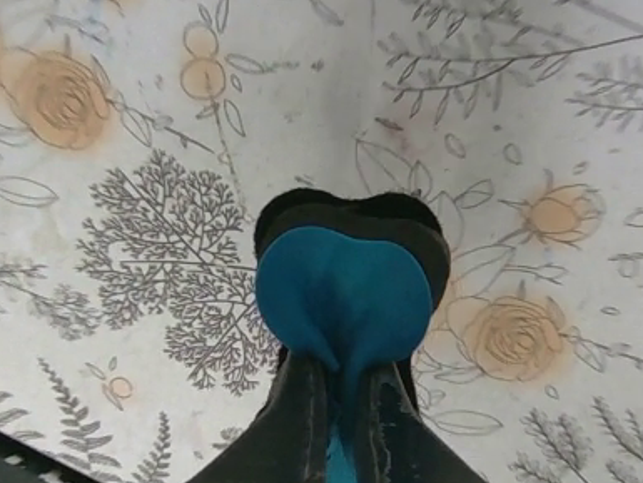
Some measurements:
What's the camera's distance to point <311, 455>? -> 9.0 cm
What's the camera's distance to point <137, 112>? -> 20.8 cm
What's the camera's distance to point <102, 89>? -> 20.8 cm
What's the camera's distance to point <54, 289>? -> 22.8 cm
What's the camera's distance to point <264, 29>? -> 19.7 cm
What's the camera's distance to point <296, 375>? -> 12.5 cm
